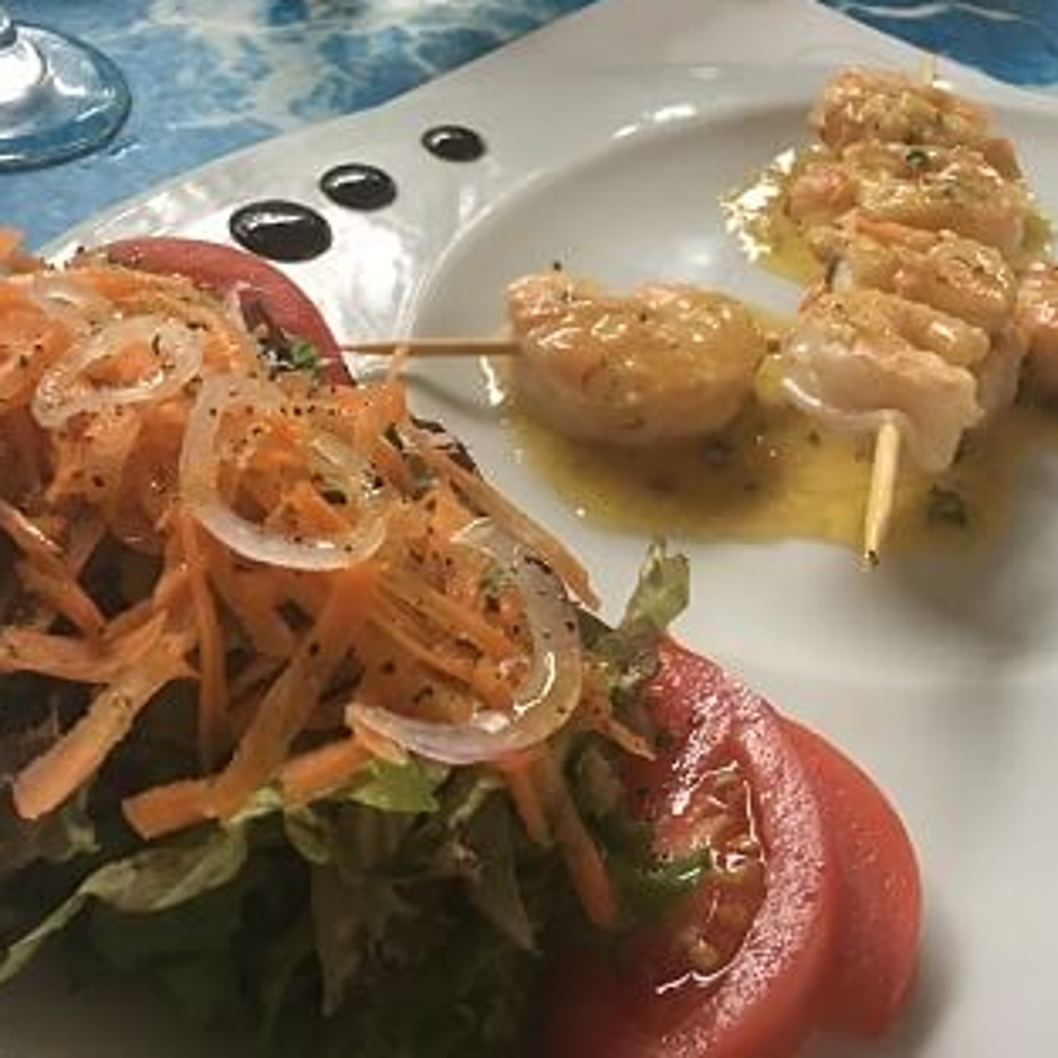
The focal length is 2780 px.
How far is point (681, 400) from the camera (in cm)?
47.2
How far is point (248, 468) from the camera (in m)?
0.355
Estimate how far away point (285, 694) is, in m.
0.341
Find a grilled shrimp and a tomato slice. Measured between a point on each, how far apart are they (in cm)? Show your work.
Grilled shrimp: at (630, 359), depth ≈ 47.0 cm
Tomato slice: at (708, 951), depth ≈ 34.6 cm
Gap in the image plane ≈ 7.9 cm
Depth gap = 47.0 − 34.6 = 12.4 cm
Straight-line distance = √(gap in the image plane² + depth gap²) = √(7.9² + 12.4²) = 14.7 cm
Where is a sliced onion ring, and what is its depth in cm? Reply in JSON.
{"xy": [529, 698], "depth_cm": 34.5}
